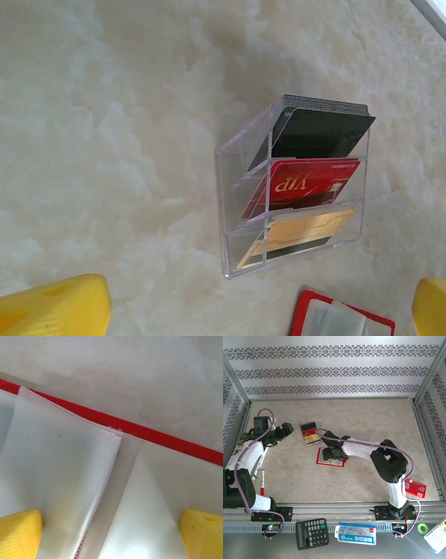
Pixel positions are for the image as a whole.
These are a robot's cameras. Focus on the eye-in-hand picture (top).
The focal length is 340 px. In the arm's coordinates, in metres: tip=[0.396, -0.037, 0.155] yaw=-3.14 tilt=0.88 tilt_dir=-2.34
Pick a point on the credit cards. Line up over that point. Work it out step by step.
Credit cards: pixel (309, 186)
Where the gripper would land: (109, 249)
Error right in the image ≈ 0.122 m
Error up in the image ≈ 0.042 m
Image right, in the arm's axes = (cos(yaw), sin(yaw)) = (cos(-3.14), sin(-3.14)) = (-1.000, -0.002)
Image up, in the arm's axes = (-sin(yaw), cos(yaw)) = (0.002, -1.000)
Move = error right × image right + error up × image up = 0.122 × (-1.000, -0.002) + 0.042 × (0.002, -1.000) = (-0.122, -0.042) m
Goal = tip + move = (0.396, -0.037) + (-0.122, -0.042) = (0.274, -0.079) m
Distance to move = √((-0.122)² + (-0.042)²) = 0.129 m
Lined up to begin with (within 0.02 m)? 0.129 ≥ 0.02, so no
